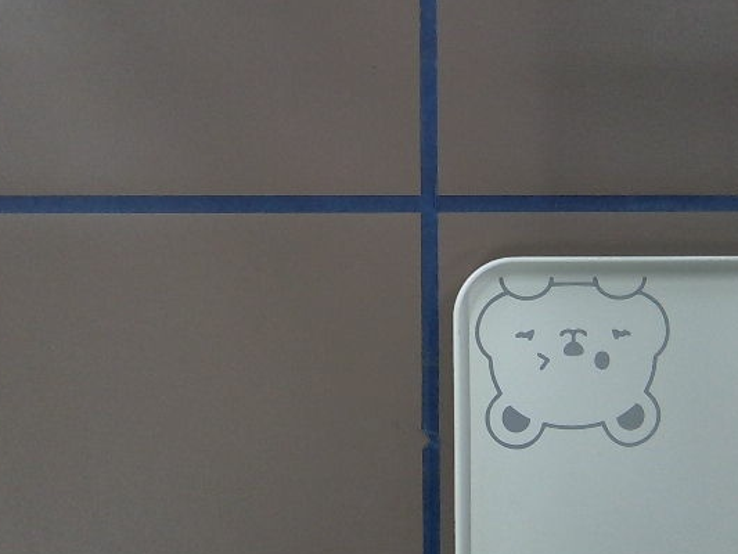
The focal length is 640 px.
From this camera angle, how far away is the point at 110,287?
14.24 inches

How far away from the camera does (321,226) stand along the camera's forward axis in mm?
368

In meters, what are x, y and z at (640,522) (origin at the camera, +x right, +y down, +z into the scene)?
(0.157, 0.143, 0.376)

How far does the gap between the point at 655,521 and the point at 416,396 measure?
158 millimetres

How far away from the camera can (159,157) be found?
1.191ft

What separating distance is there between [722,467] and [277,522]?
261mm

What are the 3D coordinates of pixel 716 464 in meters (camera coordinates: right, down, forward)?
(0.203, 0.110, 0.380)

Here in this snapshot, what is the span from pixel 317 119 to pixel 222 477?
0.211 m

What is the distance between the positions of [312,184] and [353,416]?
5.30 inches

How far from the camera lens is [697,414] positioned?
1.244 feet

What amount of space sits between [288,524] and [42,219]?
222 mm

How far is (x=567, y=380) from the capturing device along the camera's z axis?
37.5cm

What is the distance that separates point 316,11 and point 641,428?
305 millimetres

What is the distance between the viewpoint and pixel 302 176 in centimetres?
36.7

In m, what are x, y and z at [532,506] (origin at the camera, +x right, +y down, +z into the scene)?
(0.094, 0.132, 0.373)

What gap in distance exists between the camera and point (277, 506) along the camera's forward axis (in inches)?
14.45

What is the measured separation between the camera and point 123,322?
0.362m

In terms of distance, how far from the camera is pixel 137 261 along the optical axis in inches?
14.27
